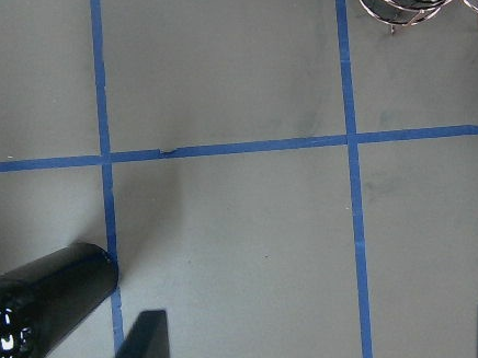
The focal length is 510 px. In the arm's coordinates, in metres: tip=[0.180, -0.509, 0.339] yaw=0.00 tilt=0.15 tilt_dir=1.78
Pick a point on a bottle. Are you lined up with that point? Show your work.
Bottle: pixel (14, 316)
Spot straight below the gripper: (307, 208)
Gap right in the picture ≈ -0.201 m
Gap up in the picture ≈ -0.055 m
Picture right, in the arm's axes = (cos(yaw), sin(yaw)) = (cos(0.00), sin(0.00)) = (1.000, 0.000)
Picture up, in the arm's axes = (-sin(yaw), cos(yaw)) = (0.000, 1.000)
Move = gap right * picture right + gap up * picture up = -0.201 * (1.000, 0.000) + (-0.055) * (0.000, 1.000) = (-0.201, -0.055) m
Goal = tip + move = (0.180, -0.509) + (-0.201, -0.055) = (-0.021, -0.564) m
Length of the move = sqrt((-0.201)^2 + (-0.055)^2) = 0.208 m
Lined up (within 0.02 m)? 0.208 >= 0.02, so no
